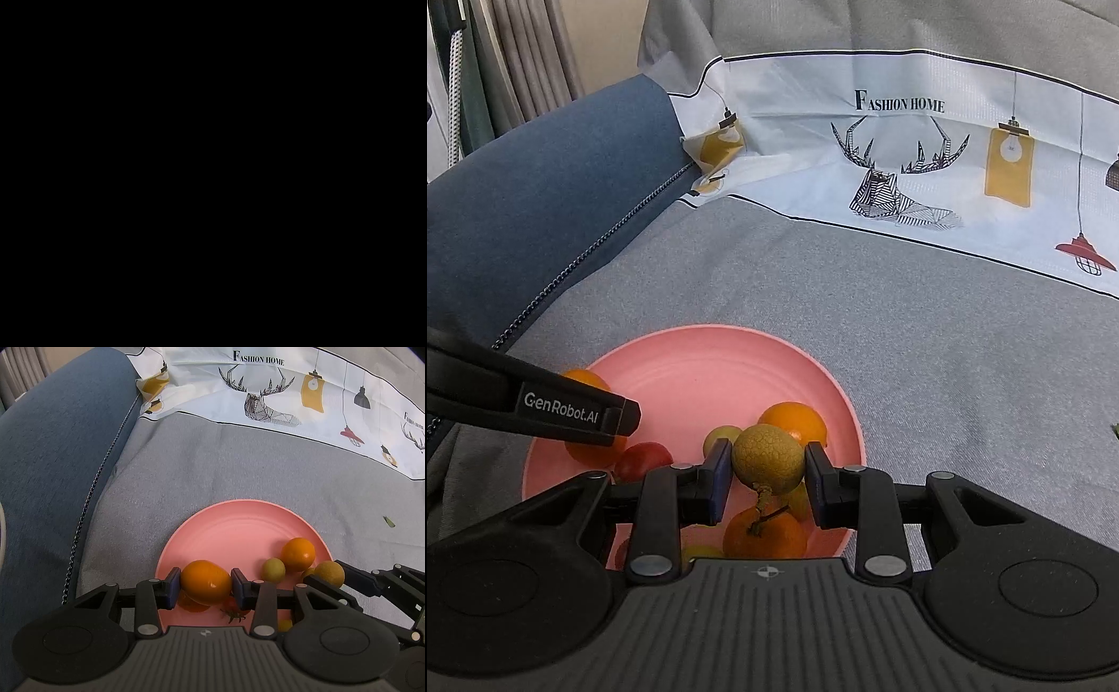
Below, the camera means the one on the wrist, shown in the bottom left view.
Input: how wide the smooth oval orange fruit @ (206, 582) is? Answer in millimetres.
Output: ~37 millimetres
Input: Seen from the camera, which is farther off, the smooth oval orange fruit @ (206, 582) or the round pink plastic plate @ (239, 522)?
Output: the round pink plastic plate
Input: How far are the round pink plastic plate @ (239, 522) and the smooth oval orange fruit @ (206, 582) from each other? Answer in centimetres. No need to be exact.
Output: ~11 centimetres
